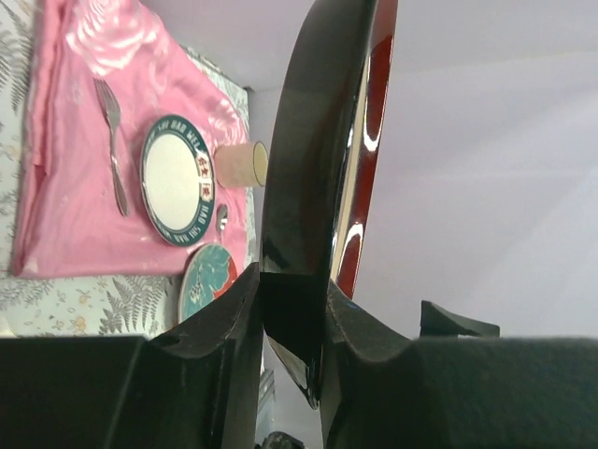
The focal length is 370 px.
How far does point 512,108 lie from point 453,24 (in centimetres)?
26.6

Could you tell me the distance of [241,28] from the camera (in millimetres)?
602

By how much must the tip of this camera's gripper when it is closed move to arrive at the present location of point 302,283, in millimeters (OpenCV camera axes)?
(5, -1, -39)

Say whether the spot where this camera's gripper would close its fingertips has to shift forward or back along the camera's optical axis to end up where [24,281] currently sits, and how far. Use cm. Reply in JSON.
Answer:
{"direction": "forward", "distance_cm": 19.0}

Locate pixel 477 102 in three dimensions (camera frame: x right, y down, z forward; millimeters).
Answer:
(413, -278, 805)

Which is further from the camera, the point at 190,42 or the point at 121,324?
the point at 190,42

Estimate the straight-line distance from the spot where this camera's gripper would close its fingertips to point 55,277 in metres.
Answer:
0.322

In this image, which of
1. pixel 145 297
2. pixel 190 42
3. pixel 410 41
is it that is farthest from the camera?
pixel 410 41

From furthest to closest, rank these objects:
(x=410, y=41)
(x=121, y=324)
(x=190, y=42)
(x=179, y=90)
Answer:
(x=410, y=41)
(x=190, y=42)
(x=179, y=90)
(x=121, y=324)

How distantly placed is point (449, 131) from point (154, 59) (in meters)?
0.634

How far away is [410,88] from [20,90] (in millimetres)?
753

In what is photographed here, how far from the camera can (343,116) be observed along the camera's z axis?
0.331ft

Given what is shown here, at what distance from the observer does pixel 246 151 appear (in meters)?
0.687

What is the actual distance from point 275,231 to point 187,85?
1.836 ft

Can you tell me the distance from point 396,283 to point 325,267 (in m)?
0.816

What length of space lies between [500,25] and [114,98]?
0.654 meters

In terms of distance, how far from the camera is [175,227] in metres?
0.561

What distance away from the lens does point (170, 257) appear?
1.766ft

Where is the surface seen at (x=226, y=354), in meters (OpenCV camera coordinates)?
(-0.012, 0.024, 0.068)

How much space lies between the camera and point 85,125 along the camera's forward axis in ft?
1.317

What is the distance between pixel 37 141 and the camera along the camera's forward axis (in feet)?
1.131

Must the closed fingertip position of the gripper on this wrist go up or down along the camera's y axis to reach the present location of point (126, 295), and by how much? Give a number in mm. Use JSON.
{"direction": "down", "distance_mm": 68}

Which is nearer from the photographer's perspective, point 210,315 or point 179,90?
point 210,315

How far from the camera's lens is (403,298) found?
0.876 metres

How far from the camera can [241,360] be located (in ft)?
0.283

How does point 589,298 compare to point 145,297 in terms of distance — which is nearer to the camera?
point 145,297

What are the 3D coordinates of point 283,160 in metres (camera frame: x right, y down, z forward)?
(-0.002, -0.019, 0.106)
